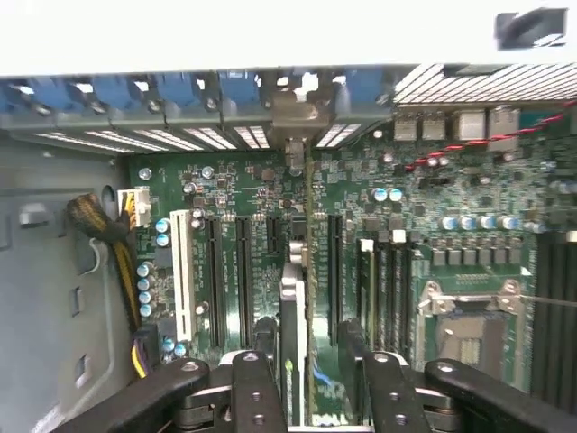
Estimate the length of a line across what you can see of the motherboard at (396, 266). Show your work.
Actual span ≈ 27.4 cm
Opposite edges: (141, 304), (536, 246)
Span in pixels = √((536 − 141)² + (304 − 246)²) = 399 px
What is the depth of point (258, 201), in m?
0.238
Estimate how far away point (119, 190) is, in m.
0.232
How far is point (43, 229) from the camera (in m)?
0.162
